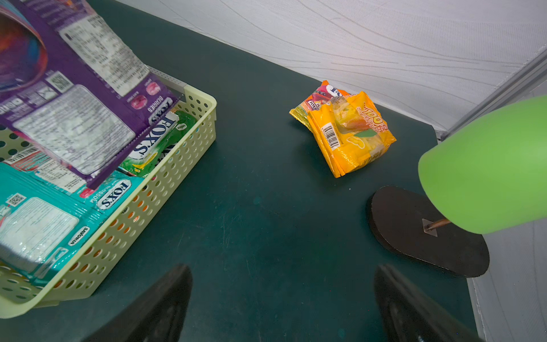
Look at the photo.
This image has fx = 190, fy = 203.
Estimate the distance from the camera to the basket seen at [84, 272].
around 20.3 cm
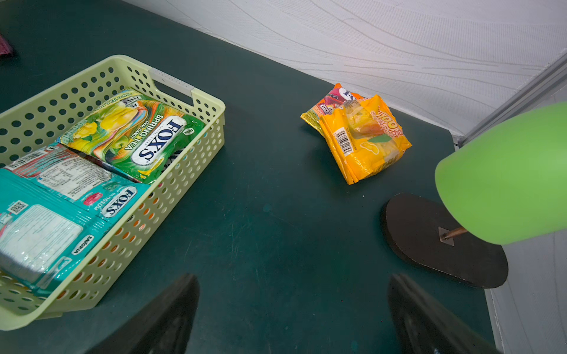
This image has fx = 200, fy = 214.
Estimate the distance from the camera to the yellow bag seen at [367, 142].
around 37.1 cm
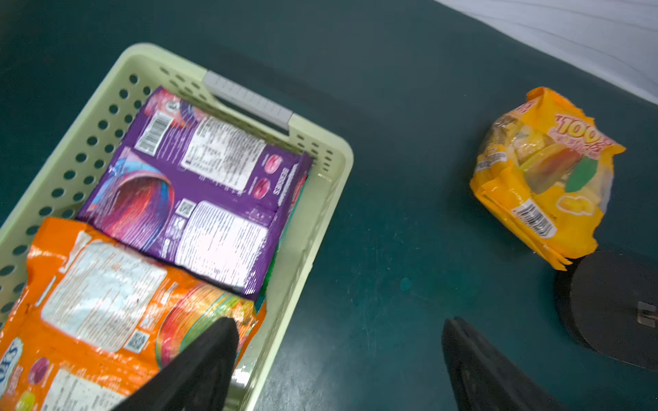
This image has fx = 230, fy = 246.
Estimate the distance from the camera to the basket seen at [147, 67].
around 20.7 cm
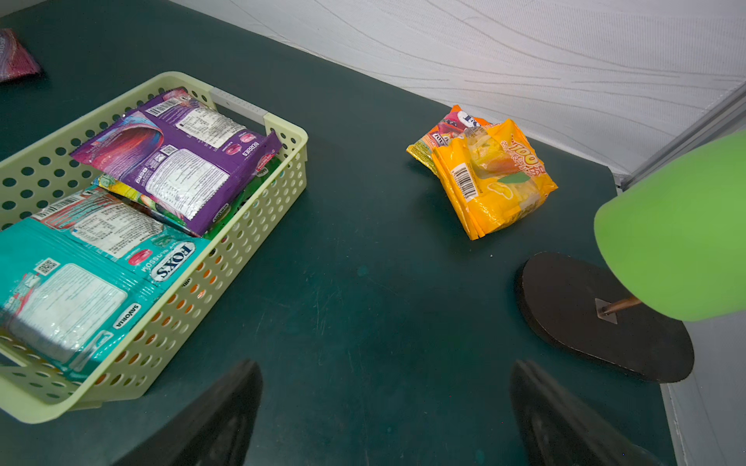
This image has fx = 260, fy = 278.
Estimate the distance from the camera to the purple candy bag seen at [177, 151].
around 29.4 cm
